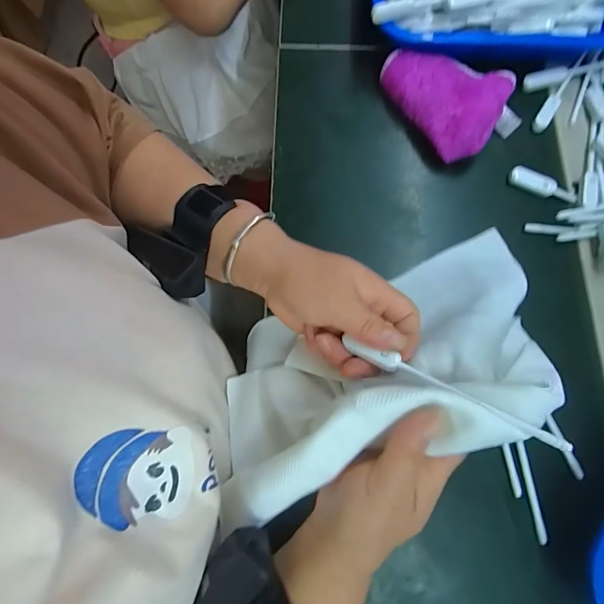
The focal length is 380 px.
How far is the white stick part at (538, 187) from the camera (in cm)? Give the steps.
Edges: (509, 172), (576, 200)
Actual size ≈ 7.1 cm
Size in the image = √((576 − 509)² + (200 − 172)²) = 73 px
Distance = focal length × actual size / size in the image = 380 × 7.1 / 73 = 37.0 cm
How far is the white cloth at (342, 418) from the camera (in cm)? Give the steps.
Edges: (221, 496), (562, 380)
Actual size ≈ 26.5 cm
Size in the image = √((562 − 221)² + (496 − 380)²) = 360 px
Distance = focal length × actual size / size in the image = 380 × 26.5 / 360 = 28.0 cm
